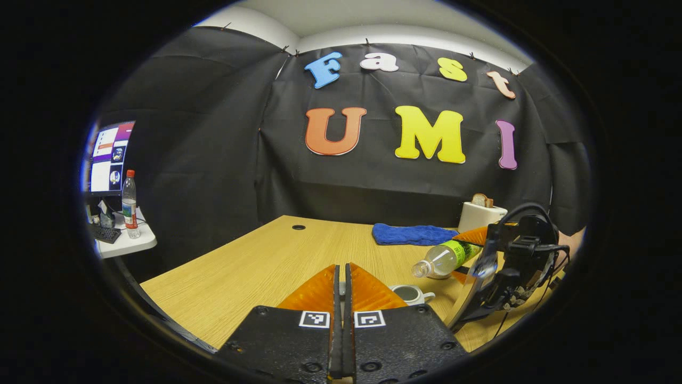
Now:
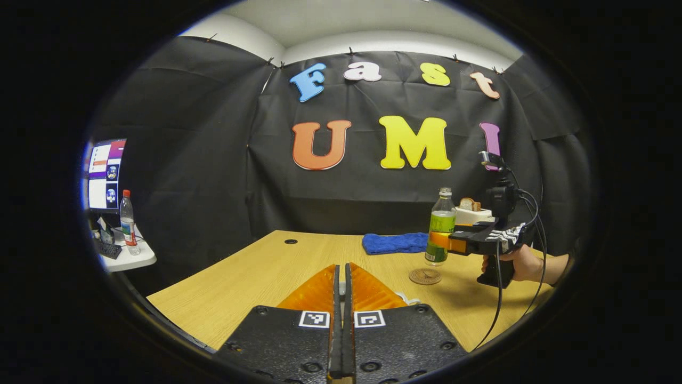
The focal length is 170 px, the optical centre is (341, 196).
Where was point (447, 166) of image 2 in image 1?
[462, 160]
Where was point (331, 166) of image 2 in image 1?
[344, 152]
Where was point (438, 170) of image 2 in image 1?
[453, 163]
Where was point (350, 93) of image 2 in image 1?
[366, 82]
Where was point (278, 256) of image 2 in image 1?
[285, 242]
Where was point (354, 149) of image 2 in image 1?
[369, 136]
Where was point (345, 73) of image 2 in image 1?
[361, 63]
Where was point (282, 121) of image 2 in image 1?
[295, 106]
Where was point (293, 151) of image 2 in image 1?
[306, 136]
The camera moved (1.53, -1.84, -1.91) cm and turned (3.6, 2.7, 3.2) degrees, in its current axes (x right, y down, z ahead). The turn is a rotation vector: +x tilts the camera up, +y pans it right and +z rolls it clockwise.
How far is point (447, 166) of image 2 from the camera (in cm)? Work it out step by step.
Match in image 1: (462, 160)
Lens distortion: too large to triangulate
Depth ≈ 70.4 cm
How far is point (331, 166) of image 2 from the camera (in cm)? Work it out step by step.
Match in image 1: (344, 152)
Lens distortion: too large to triangulate
Depth ≈ 82.1 cm
